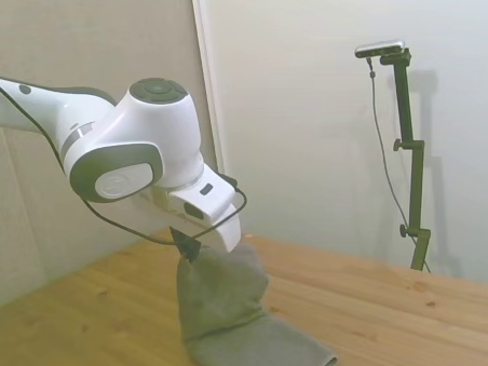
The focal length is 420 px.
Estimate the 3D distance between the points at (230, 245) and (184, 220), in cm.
8.3
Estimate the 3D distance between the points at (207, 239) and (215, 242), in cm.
1.4
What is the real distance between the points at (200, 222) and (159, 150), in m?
0.154
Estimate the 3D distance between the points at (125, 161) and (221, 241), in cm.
19.5
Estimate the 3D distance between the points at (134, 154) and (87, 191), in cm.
7.0
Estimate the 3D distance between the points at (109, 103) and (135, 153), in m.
0.125
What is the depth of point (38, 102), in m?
0.528
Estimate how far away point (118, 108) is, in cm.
50.5
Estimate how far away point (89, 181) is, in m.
0.488
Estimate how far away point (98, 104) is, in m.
0.557
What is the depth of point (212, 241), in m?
0.635
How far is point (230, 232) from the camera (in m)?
0.613
